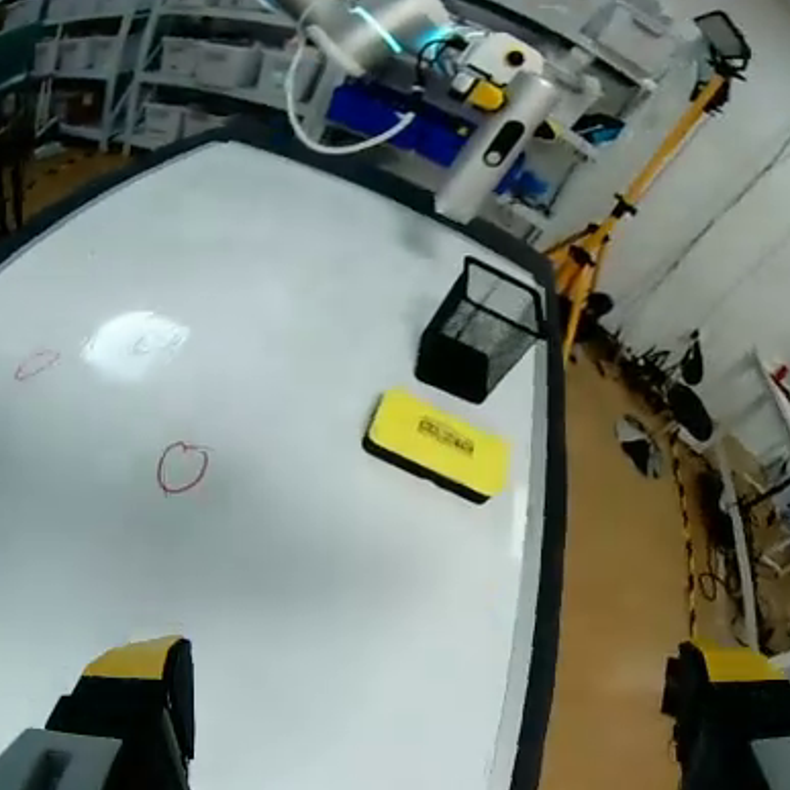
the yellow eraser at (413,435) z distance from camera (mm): 310
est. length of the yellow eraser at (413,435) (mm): 109
